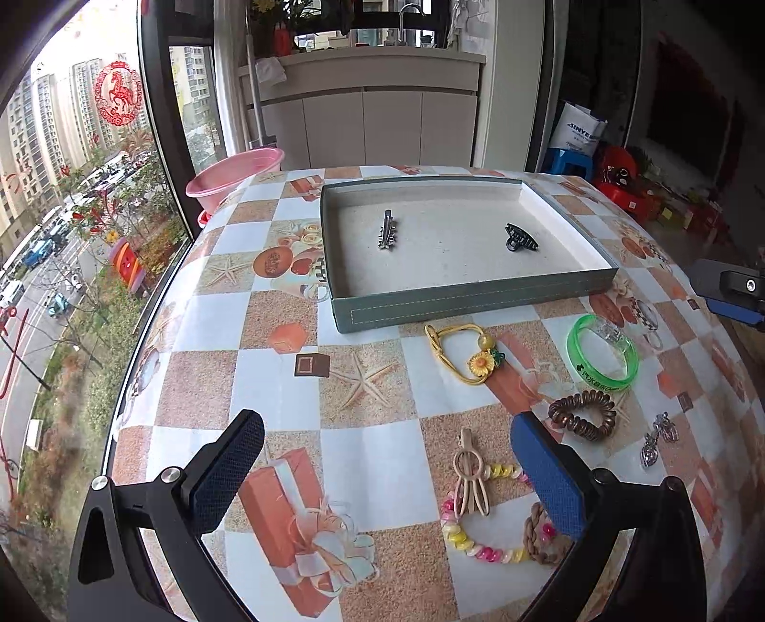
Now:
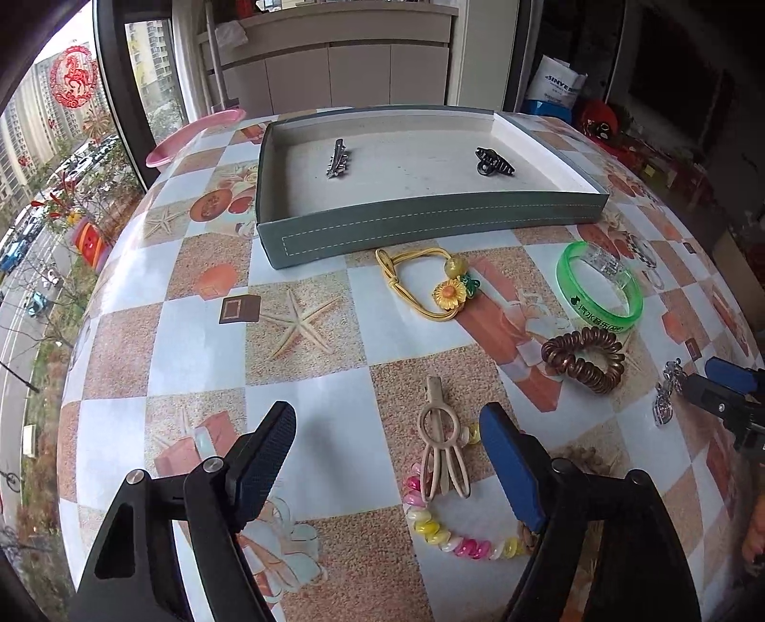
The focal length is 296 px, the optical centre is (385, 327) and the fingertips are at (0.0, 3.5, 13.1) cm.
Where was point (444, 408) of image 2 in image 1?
[473, 451]
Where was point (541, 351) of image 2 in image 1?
[549, 409]
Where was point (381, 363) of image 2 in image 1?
[428, 417]
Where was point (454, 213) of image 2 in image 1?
[487, 295]
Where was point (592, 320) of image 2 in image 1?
[592, 383]
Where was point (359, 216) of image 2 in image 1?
[413, 297]
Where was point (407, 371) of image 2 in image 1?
[447, 423]
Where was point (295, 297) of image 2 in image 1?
[358, 359]
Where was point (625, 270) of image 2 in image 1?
[625, 337]
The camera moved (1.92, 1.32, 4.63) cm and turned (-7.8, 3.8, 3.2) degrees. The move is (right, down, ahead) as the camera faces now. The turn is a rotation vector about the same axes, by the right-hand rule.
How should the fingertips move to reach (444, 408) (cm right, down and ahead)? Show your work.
In image 1: (473, 451)
Lens distortion: too large to triangulate
Estimated depth ≈ 13.1 cm
Right of the camera = (x - centre x) × depth / focal length = (444 - 385) × 13.1 / 296 = 2.6 cm
Down from the camera = (y - centre y) × depth / focal length = (408 - 327) × 13.1 / 296 = 3.6 cm
From the fingertips = (right, down, depth) - fingertips = (2.6, 3.6, 13.1) - (0.0, 3.5, 13.1) = (2.6, 0.1, 0.0) cm
Is that point where the fingertips would close? maybe
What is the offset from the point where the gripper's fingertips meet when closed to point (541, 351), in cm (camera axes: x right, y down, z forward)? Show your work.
In image 1: (549, 409)
Lens distortion: too large to triangulate
Estimated depth ≈ 13.6 cm
Right of the camera ≈ 8.0 cm
Down from the camera ≈ 1.2 cm
From the fingertips = (right, down, depth) - fingertips = (8.0, 1.2, 13.6) - (0.0, 3.5, 13.1) = (8.0, -2.3, 0.5) cm
Is that point where the fingertips would close? no
